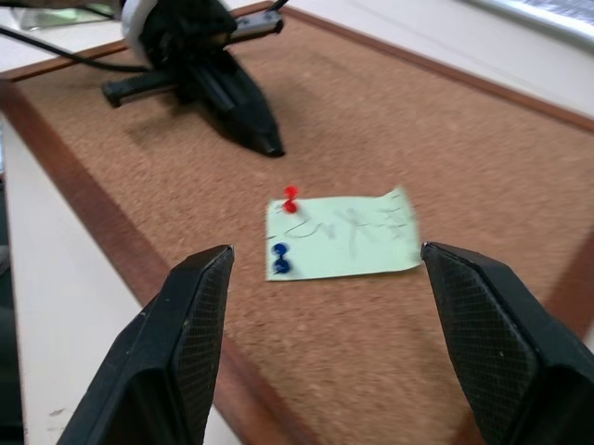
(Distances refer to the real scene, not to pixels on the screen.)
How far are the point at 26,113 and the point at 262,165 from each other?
0.178 metres

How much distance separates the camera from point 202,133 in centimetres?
23.6

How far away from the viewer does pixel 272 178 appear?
0.205 meters

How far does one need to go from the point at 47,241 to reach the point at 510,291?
0.648ft

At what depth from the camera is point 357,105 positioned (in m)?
0.262

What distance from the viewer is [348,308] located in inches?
5.89

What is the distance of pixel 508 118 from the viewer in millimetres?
252

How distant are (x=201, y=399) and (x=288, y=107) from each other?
22.1 cm

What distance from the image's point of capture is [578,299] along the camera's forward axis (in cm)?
15.2

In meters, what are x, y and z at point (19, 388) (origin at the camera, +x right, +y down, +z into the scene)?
(-0.102, 0.064, 0.135)

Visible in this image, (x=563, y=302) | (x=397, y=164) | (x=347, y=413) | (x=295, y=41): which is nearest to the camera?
(x=347, y=413)

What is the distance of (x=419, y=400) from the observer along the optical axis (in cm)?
12.5

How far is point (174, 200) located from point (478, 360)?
0.526ft

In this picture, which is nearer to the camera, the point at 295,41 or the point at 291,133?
the point at 291,133

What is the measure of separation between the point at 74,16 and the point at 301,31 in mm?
262

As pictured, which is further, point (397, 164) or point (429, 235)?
point (397, 164)

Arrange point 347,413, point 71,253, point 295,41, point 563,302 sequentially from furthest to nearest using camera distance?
point 295,41
point 71,253
point 563,302
point 347,413

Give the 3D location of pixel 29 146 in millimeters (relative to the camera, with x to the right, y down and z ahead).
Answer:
(-166, -47, 228)

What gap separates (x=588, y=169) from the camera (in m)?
0.214

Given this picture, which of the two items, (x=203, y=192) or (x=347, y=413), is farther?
(x=203, y=192)

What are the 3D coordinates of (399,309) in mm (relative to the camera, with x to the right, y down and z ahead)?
(45, 37, 149)

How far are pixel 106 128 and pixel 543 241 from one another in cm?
26.3

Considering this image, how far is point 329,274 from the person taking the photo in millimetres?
160
